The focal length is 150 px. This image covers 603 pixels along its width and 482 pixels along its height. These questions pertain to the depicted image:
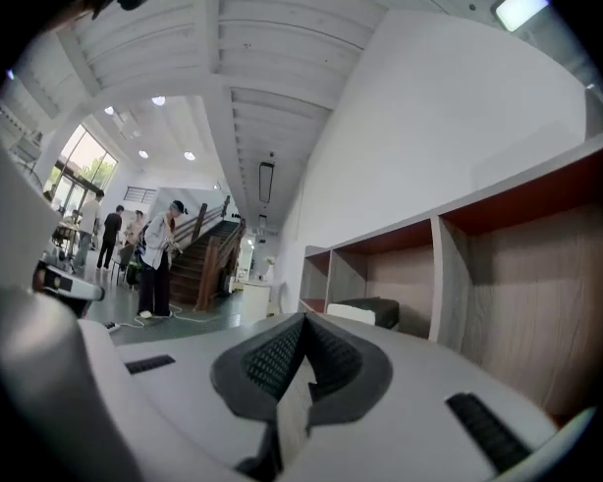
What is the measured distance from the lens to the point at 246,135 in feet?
5.940

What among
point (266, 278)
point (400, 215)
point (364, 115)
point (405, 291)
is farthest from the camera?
point (266, 278)

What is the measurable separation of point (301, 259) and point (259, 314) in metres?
0.824

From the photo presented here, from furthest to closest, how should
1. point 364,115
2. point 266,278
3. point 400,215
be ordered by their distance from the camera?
point 266,278 → point 364,115 → point 400,215

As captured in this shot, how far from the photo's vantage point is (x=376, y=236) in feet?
0.887

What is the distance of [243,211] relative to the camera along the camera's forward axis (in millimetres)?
4261

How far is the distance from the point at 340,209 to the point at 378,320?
633mm

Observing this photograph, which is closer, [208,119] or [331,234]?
[331,234]

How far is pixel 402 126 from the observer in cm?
35.7

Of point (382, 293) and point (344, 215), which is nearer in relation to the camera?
point (382, 293)

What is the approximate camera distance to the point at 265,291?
1585mm

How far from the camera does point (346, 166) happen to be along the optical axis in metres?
0.760

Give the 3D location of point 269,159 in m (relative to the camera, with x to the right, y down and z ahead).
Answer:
(-0.533, -1.355, 2.261)

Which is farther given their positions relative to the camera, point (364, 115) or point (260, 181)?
point (260, 181)

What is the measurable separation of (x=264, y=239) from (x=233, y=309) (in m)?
2.798

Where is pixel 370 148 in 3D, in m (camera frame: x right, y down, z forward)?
(0.292, -0.391, 0.534)

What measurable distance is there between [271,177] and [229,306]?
2751mm

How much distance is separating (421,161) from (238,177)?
302.0cm

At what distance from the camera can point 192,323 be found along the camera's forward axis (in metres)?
1.670

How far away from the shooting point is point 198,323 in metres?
1.732

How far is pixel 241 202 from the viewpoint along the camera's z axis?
3686 mm

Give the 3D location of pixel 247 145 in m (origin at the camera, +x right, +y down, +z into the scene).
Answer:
(-0.828, -1.466, 1.989)

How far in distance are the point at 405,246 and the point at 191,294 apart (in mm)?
3488
